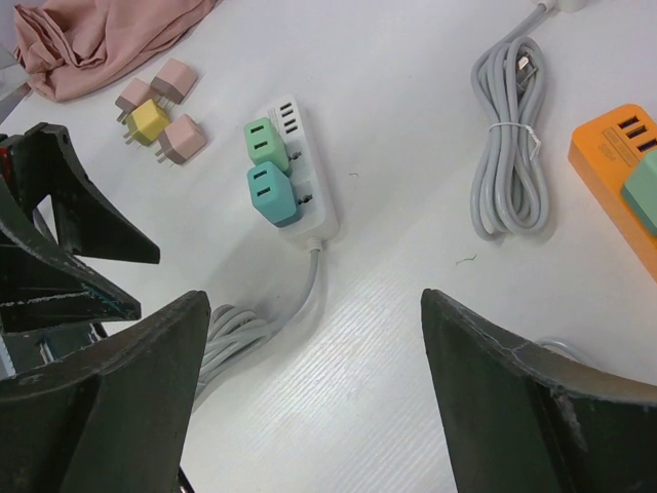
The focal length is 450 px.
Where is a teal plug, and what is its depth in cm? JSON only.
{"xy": [274, 194], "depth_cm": 35.9}
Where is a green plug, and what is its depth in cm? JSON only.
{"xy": [262, 142], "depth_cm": 38.8}
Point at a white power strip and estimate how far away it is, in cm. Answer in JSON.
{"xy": [307, 175], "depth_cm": 41.3}
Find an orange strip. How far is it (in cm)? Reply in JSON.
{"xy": [624, 223], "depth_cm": 30.3}
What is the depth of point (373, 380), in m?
0.357
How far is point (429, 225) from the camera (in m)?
0.380
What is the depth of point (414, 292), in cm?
36.6
